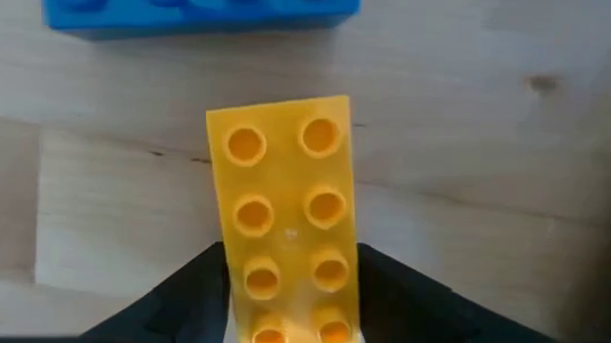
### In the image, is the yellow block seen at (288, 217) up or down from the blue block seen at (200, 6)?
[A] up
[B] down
B

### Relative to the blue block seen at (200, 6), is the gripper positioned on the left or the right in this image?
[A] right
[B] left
A

